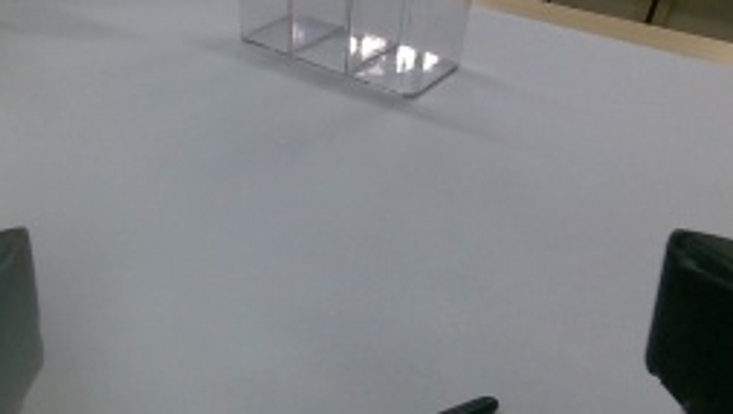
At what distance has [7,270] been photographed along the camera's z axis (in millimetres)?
71

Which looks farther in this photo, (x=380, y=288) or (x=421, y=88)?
(x=421, y=88)

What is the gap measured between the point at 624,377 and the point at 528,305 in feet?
0.12

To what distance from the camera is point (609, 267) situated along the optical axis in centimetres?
24.6

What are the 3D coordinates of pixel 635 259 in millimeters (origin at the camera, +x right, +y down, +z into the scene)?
(100, 20, 251)

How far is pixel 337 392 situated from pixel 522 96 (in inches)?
8.59

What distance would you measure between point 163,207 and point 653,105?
10.27 inches

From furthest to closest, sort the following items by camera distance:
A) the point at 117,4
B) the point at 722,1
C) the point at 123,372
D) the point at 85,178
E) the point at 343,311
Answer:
the point at 722,1, the point at 117,4, the point at 85,178, the point at 343,311, the point at 123,372

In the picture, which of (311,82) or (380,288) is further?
(311,82)

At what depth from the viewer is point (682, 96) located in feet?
1.20

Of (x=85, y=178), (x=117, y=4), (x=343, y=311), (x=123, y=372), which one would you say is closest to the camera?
(x=123, y=372)

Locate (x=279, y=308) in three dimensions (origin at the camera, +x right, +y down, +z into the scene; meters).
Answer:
(-0.030, 0.035, 0.215)

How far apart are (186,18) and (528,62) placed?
0.727 feet

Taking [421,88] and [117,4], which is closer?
[421,88]

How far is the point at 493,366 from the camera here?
8.06 inches

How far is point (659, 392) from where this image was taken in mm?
202

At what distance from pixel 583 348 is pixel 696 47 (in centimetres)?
34.7

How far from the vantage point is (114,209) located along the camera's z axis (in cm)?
24.9

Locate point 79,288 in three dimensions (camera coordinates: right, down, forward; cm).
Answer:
(-10.2, 2.9, 21.3)

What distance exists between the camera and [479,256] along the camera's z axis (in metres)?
0.25

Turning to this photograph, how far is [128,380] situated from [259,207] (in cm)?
9.5

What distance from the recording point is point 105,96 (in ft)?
1.06

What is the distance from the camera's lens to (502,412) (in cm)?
19.1
